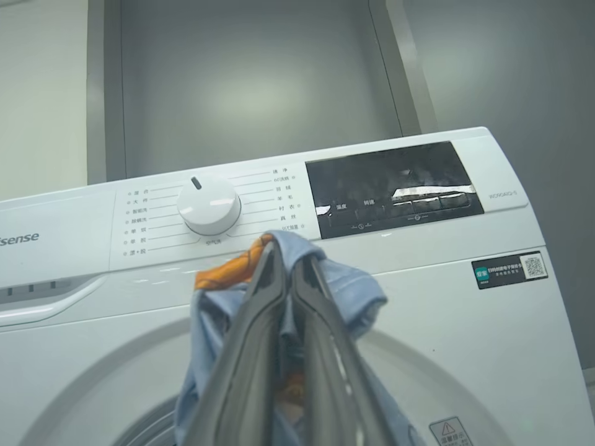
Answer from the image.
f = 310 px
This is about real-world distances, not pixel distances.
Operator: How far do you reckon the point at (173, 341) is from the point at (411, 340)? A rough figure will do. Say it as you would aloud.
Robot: eight inches
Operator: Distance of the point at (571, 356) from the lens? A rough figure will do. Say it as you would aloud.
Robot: ten inches
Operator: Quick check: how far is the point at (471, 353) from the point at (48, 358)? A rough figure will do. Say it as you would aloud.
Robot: fourteen inches
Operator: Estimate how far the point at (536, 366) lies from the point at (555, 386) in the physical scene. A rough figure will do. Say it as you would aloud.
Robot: one inch
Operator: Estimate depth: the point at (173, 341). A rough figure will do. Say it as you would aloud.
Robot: ten inches
